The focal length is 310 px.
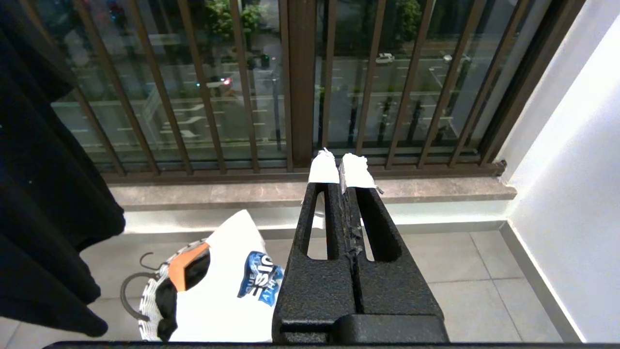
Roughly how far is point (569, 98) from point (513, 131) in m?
0.219

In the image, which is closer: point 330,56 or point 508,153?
point 330,56

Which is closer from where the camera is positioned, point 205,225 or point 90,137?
point 90,137

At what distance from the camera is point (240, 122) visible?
3.508ft

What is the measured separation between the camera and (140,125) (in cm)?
104.7

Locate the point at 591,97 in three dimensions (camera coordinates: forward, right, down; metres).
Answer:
(0.890, 0.798, -0.216)

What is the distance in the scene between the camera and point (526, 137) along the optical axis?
3.451 ft

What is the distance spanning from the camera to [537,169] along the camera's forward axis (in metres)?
1.096

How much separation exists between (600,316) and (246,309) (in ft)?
3.424

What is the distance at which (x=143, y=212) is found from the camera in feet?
3.903

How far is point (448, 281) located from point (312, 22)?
1.034 m

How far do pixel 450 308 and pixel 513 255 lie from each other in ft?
1.233

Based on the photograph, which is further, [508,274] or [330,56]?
[508,274]

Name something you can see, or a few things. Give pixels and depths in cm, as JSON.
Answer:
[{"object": "laundry basket", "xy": [145, 296], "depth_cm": 85.5}, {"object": "white printed shirt", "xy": [228, 286], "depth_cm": 84.7}]

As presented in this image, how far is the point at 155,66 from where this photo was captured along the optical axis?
2.928ft

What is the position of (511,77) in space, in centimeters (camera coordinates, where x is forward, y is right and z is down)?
(100.2, 64.1, -30.6)

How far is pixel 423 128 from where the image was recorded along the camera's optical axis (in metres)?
1.116

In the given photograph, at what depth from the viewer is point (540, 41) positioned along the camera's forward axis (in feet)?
2.916
